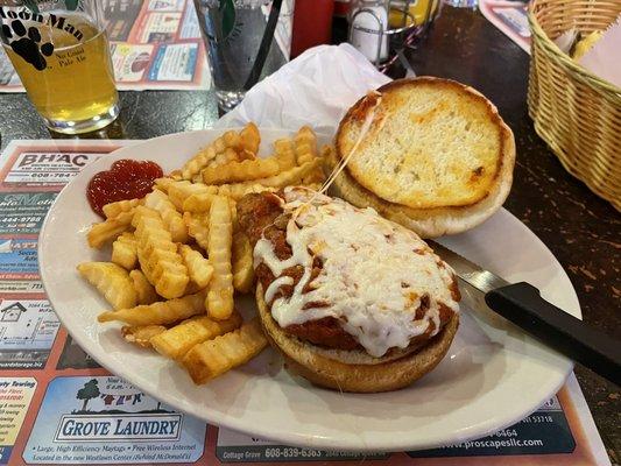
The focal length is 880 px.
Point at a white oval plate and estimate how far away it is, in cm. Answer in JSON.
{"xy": [304, 409], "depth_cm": 44.5}
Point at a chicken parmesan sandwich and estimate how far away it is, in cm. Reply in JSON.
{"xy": [347, 290], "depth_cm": 45.5}
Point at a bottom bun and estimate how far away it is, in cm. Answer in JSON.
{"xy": [354, 373], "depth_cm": 45.6}
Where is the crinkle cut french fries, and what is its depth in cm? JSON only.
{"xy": [195, 252], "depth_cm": 50.5}
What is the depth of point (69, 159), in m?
0.67
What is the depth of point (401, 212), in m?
0.55
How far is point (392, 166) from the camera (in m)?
0.59
